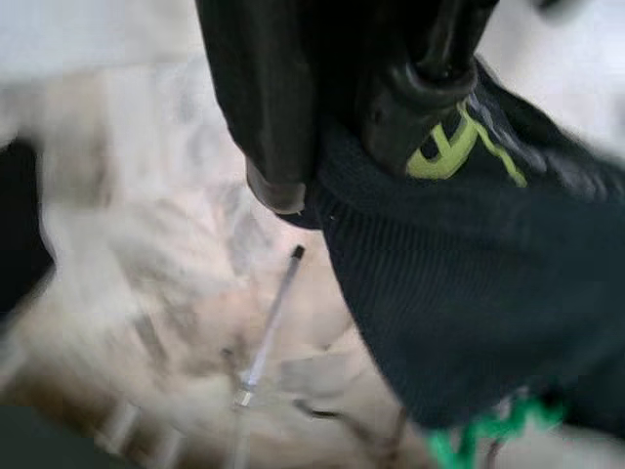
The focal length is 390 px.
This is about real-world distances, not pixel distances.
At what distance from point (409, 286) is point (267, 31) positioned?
0.06 m

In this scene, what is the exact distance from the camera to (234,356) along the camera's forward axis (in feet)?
4.07

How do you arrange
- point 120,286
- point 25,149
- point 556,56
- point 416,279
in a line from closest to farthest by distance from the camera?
1. point 416,279
2. point 556,56
3. point 25,149
4. point 120,286

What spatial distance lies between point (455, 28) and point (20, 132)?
111.3 centimetres

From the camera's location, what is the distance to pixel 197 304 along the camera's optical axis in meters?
1.14

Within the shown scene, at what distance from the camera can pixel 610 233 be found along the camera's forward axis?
0.393 feet

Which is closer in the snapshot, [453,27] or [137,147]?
[453,27]

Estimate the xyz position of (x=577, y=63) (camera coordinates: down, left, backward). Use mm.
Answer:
(-349, -518, -752)

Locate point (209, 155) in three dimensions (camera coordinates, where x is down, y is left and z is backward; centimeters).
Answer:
(-19.9, 24.2, -90.3)

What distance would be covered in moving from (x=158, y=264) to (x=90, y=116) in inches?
15.99

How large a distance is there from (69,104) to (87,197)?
228mm

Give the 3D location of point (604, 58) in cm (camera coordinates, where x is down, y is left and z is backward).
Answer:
(-35.5, -56.3, -74.6)

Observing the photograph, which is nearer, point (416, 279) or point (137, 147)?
point (416, 279)

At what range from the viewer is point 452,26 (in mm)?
82

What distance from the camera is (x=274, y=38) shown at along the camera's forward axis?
0.08 metres

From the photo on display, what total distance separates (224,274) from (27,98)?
61.2 centimetres

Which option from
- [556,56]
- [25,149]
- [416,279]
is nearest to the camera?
[416,279]

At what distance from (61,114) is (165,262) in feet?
1.41

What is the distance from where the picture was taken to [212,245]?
1026mm

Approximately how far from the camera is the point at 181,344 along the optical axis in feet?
4.04

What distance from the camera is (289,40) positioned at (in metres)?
0.08

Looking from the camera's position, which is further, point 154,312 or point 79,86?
point 154,312

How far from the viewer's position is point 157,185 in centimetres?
94.7
